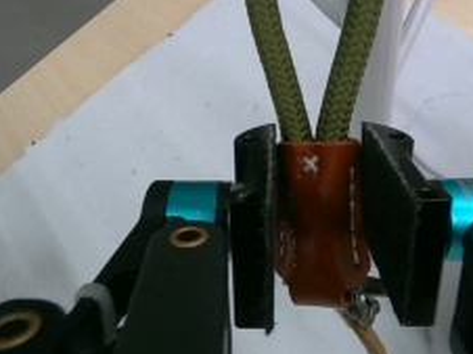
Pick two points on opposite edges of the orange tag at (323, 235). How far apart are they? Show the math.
Real size ≈ 3.5 cm
Endpoints: (323, 143), (323, 304)
Size in the image = 304 − 143 = 161 px
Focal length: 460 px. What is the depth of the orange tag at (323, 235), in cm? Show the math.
Depth = focal length × real size / size in the image = 460 × 3.5 / 161 = 10.0 cm
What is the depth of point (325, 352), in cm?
23.8
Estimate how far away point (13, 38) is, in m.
1.26
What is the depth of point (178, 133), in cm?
31.1
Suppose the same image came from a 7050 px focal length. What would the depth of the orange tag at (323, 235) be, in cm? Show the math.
Depth = focal length × real size / size in the image = 7050 × 3.5 / 161 = 153.3 cm
